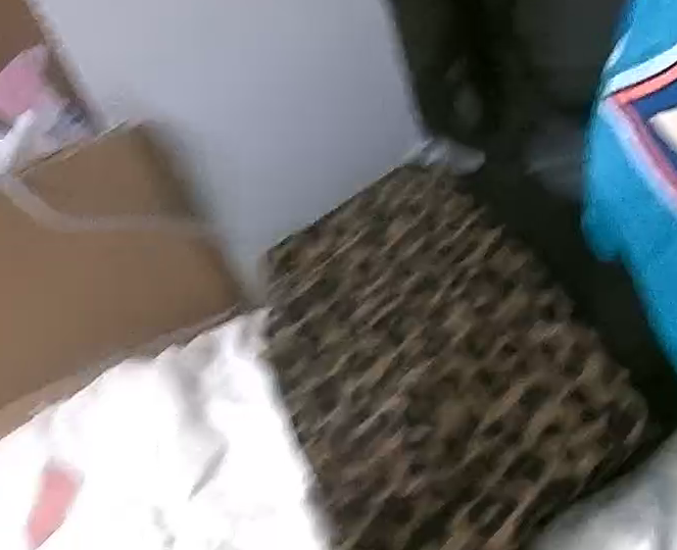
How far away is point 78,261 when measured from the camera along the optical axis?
612mm

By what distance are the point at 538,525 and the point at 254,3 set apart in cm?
41.3

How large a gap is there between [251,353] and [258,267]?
0.296 ft

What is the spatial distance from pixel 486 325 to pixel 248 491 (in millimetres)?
207

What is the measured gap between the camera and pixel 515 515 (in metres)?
0.418

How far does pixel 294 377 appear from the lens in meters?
0.502

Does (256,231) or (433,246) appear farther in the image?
(256,231)

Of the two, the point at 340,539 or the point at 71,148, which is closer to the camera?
the point at 340,539

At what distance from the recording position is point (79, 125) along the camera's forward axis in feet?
2.383

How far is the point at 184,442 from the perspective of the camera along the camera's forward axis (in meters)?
0.570

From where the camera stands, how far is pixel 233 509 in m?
0.521

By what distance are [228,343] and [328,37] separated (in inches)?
10.50

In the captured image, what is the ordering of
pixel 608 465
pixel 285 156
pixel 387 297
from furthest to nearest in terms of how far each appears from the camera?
pixel 285 156 > pixel 387 297 > pixel 608 465

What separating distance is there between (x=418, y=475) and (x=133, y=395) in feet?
0.930

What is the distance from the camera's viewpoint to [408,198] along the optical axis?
0.595 metres

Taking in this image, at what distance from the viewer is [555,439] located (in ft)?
1.411

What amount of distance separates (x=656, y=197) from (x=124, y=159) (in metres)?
0.376

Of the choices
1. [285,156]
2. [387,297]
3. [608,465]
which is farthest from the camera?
[285,156]

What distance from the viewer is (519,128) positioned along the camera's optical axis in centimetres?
79.1

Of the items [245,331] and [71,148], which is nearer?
[71,148]

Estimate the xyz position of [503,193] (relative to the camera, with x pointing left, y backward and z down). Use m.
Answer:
(-0.134, -0.616, -0.070)

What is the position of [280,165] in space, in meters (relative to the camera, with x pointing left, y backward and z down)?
(0.047, -0.626, -0.091)

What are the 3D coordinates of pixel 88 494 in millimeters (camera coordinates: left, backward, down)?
(202, -570, 171)
